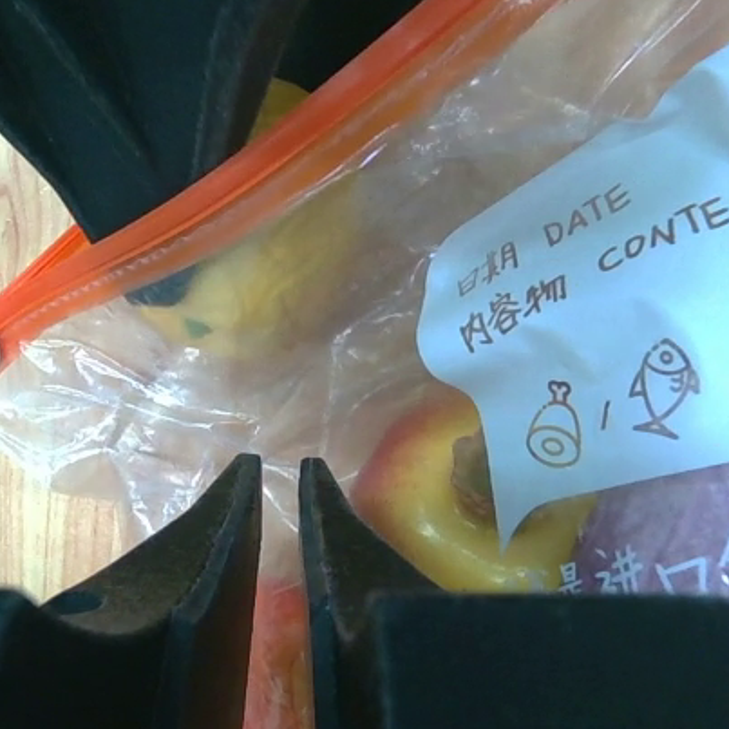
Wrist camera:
Which lateral direction decreases the gripper's distance from the white label located at <670, 306>?
=> Right
If the gripper moves right, does it get farther from the bag located at <501, 140>?
=> No
Moving forward 4 centimeters, would the gripper's fingertips stop short of the bag located at <501, 140>?
=> No
